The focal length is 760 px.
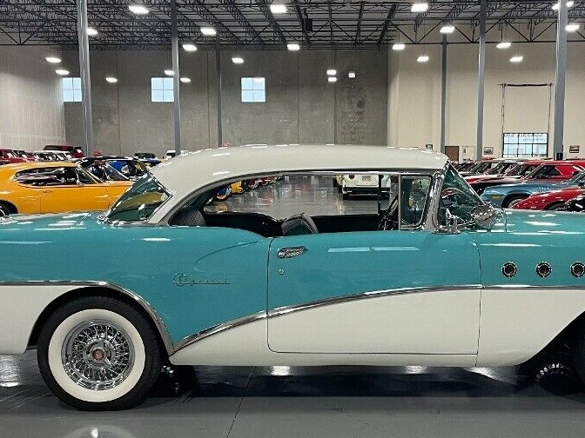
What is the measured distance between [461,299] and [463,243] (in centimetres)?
33

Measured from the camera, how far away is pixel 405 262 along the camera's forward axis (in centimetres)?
444

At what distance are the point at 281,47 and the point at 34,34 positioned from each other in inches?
584

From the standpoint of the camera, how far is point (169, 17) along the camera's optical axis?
40863 millimetres

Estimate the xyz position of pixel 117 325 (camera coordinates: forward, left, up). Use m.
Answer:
(4.64, 1.06, -0.65)

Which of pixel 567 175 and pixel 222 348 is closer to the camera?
pixel 222 348

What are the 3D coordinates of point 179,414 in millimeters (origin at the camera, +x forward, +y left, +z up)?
(4618, 687, -1199)

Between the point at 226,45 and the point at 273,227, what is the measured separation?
4598 cm

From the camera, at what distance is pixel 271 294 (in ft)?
14.7

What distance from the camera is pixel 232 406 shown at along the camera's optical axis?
478cm

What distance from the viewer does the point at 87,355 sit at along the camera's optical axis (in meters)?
4.72

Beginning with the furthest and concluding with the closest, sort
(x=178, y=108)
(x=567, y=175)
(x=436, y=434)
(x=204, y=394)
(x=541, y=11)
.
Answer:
(x=541, y=11), (x=178, y=108), (x=567, y=175), (x=204, y=394), (x=436, y=434)

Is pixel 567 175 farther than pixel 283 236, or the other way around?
pixel 567 175

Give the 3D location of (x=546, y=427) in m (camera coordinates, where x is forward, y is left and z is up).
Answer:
(4.31, -1.47, -1.21)

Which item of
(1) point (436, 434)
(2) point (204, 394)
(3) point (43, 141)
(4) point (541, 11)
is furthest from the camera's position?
(3) point (43, 141)

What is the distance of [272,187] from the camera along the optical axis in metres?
4.84

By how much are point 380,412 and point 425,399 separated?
1.32ft

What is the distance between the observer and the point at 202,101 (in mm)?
50394

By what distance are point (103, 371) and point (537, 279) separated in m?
2.70

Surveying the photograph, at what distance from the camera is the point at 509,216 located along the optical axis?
5182 mm

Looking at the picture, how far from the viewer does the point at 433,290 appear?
14.5 ft

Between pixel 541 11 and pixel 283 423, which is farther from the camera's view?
pixel 541 11

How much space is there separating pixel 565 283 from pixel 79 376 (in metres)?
3.00
